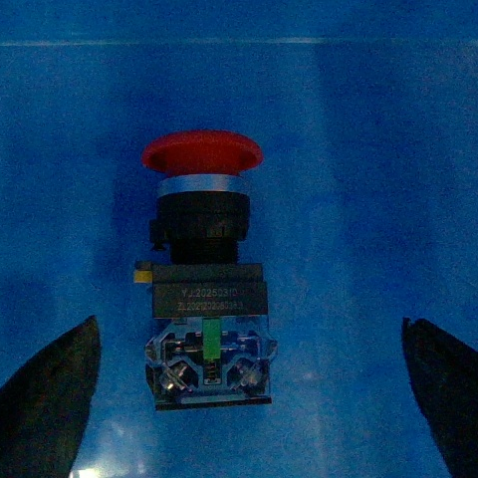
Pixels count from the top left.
Prompt: which direction does the red button at [204, 269] need to be dragged to reach the box at [17, 149], right or left?
Response: left

Prompt: The red button at [204, 269] won't move. To reach it, does the box at [17, 149] go up or down in the image?
Response: down

